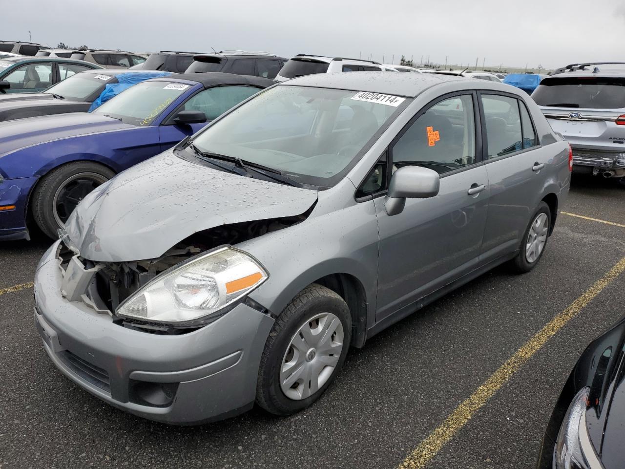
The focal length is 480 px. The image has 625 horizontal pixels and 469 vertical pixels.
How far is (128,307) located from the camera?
2.02 metres

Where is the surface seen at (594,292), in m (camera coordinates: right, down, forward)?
(2.30, 0.47, 3.96)

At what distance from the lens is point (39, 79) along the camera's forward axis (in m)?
9.28

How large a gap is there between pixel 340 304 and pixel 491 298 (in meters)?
1.87

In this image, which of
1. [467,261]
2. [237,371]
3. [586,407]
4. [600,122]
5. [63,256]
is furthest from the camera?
[600,122]

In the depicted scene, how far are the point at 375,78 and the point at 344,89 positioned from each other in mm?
245

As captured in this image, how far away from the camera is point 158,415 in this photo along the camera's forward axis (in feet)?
6.57

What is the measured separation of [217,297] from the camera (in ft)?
6.55

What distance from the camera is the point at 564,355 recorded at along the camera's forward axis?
3047 mm

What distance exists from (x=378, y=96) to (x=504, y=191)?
1.20 m

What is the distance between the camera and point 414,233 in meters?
2.75

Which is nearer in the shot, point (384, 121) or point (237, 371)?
point (237, 371)

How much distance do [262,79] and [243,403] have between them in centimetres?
478

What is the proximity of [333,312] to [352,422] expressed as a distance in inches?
21.7

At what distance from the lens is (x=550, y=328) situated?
11.1 ft

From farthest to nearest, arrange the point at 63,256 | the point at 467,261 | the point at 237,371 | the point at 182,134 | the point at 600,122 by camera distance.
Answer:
the point at 600,122 → the point at 182,134 → the point at 467,261 → the point at 63,256 → the point at 237,371

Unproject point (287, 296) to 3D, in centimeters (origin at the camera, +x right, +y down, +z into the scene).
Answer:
(-11, 27, 213)

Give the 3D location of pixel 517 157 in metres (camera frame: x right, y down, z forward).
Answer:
(1.53, -0.57, 3.62)

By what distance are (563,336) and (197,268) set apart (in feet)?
8.38

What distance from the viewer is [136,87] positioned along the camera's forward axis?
5.66m

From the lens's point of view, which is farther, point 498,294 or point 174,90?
point 174,90

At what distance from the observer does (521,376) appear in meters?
2.83

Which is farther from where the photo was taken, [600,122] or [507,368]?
[600,122]
